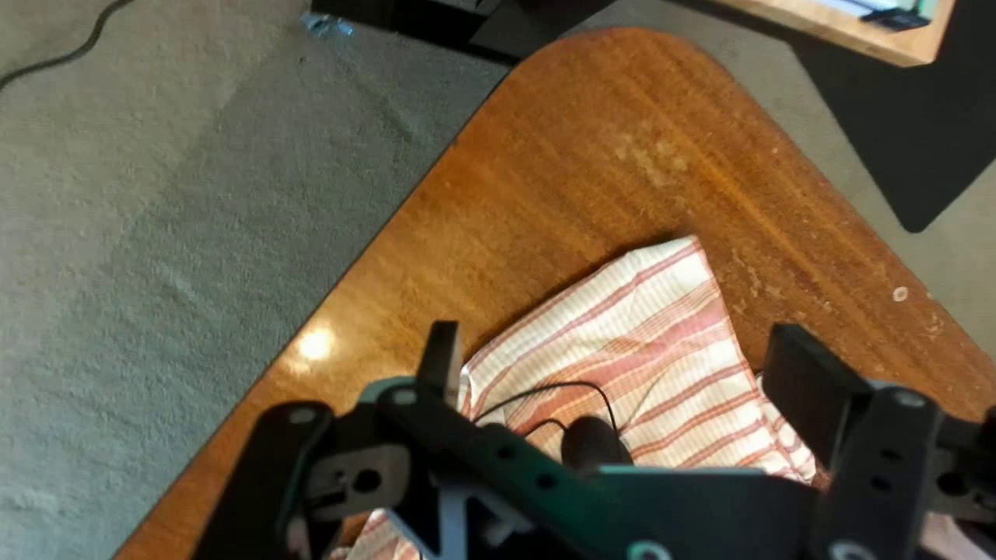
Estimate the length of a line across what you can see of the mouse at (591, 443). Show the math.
Real size ≈ 5.0 cm
Endpoints: (561, 451), (618, 438)
Size in pixels = √((618 - 561)² + (451 - 438)²) = 58 px
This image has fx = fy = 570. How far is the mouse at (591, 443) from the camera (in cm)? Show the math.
Depth = focal length × real size / size in pixels = 570 × 5.0 / 58 = 49.1 cm
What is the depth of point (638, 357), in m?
0.479
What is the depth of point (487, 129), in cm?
43.3
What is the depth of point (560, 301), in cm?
45.8
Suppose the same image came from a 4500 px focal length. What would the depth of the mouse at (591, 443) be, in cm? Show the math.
Depth = focal length × real size / size in pixels = 4500 × 5.0 / 58 = 387.9 cm
